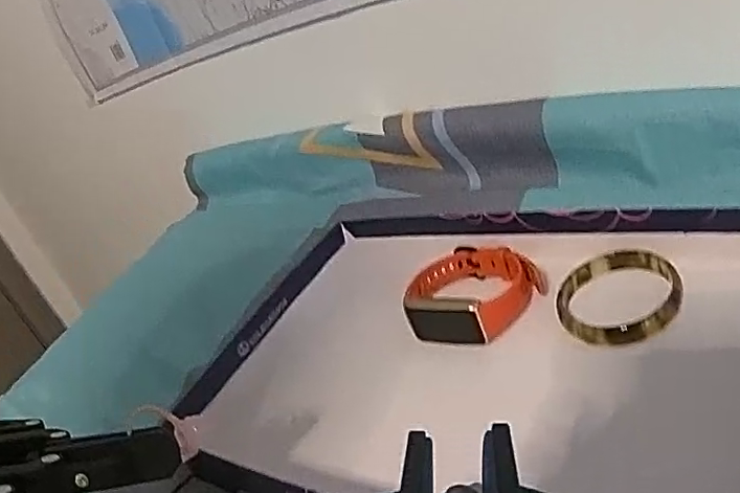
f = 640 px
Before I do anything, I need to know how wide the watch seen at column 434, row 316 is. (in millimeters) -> roughly 69 millimeters
